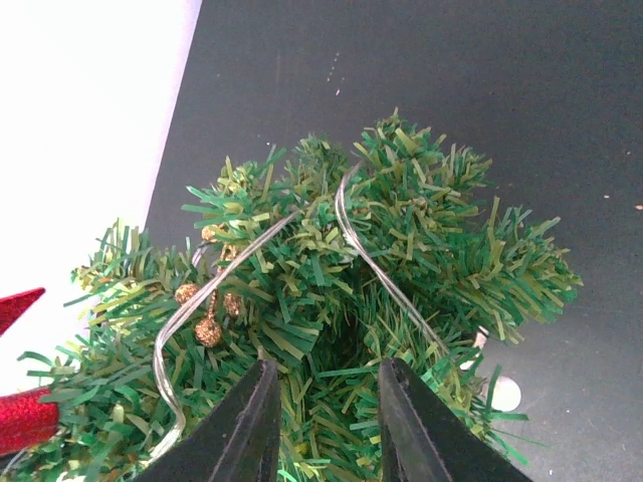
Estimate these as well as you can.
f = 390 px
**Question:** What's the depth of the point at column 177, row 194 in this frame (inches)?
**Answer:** Around 21.7 inches.

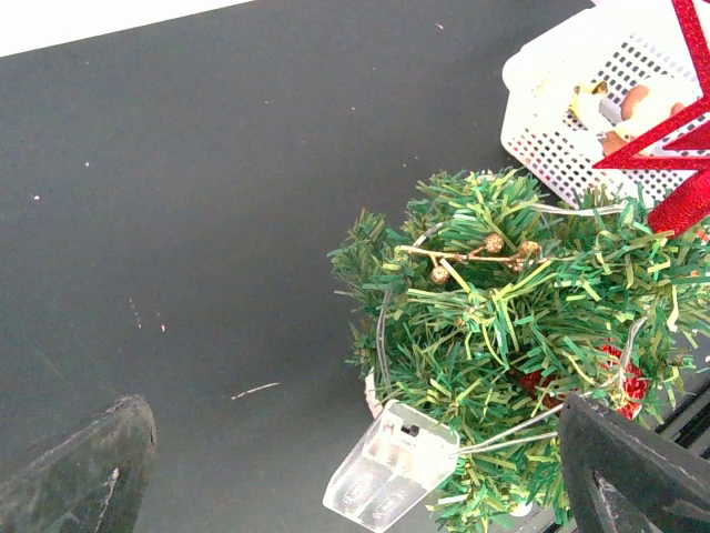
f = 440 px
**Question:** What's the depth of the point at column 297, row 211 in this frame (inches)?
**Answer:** Around 18.5 inches.

